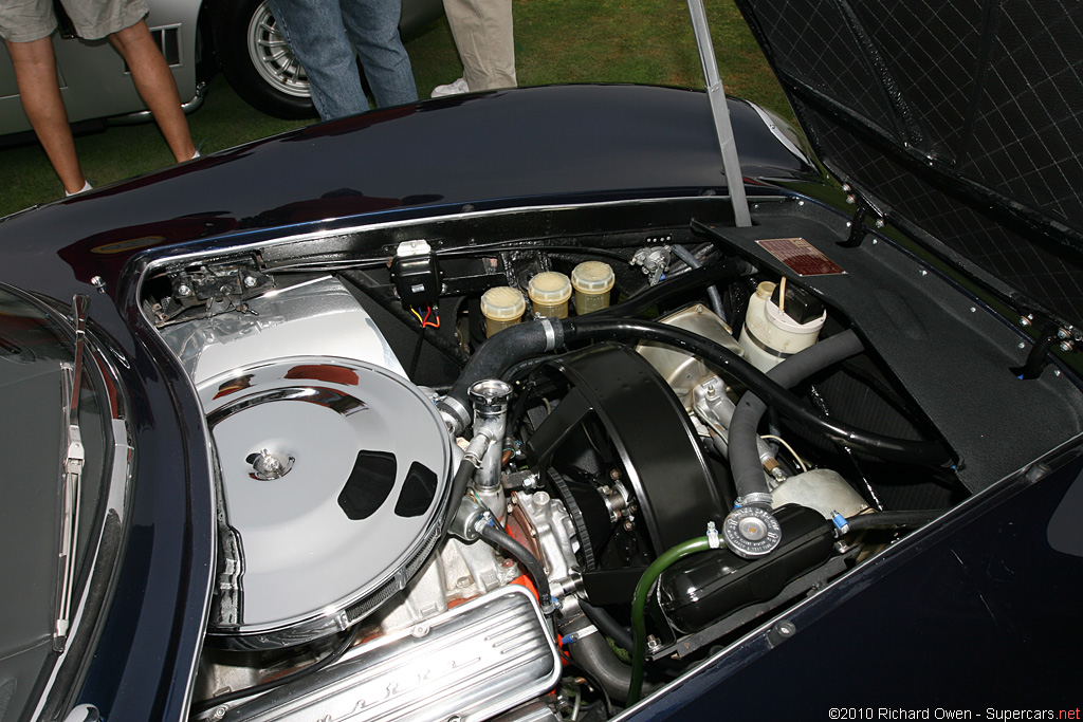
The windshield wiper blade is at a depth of 1.01m.
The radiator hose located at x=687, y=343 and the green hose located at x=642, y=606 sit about 0.38m from each other.
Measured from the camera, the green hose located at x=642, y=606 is 1.09m away.
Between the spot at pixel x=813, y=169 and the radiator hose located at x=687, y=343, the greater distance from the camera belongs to the spot at pixel x=813, y=169.
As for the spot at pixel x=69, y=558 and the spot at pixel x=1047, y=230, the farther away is the spot at pixel x=1047, y=230.
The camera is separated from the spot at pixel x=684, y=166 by 1.65m.
